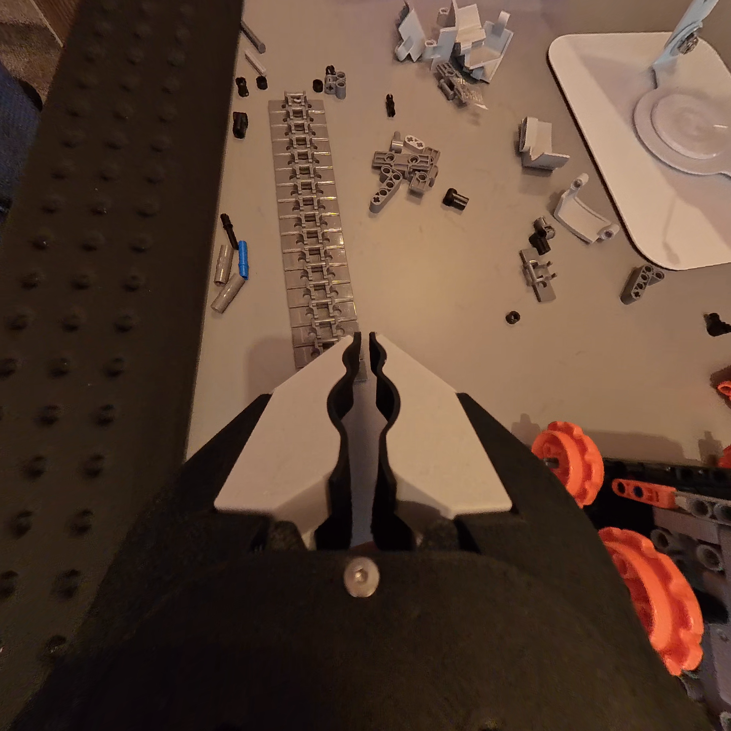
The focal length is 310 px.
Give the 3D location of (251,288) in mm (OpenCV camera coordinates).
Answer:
(-67, -45, 181)

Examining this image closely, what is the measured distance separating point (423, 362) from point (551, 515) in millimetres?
122

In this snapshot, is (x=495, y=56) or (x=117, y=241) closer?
(x=117, y=241)

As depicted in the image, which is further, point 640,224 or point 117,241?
point 640,224

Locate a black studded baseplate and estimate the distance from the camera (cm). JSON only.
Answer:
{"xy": [99, 237], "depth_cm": 15.8}

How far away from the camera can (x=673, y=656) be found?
9.3 cm

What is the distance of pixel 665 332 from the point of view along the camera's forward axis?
0.201 m

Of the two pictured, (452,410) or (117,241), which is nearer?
(452,410)

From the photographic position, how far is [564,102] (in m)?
0.247

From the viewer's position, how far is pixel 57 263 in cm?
15.2

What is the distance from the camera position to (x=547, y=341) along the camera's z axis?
0.629 feet

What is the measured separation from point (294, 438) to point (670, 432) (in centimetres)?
22.8

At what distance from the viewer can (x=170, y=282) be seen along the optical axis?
0.517ft

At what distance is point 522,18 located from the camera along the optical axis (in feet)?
0.876

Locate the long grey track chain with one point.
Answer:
[312, 221]

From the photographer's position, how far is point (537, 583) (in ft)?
0.160

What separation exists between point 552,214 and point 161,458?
0.282 metres

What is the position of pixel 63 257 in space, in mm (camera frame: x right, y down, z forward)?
(-151, -54, 153)

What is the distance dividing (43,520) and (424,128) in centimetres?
31.1
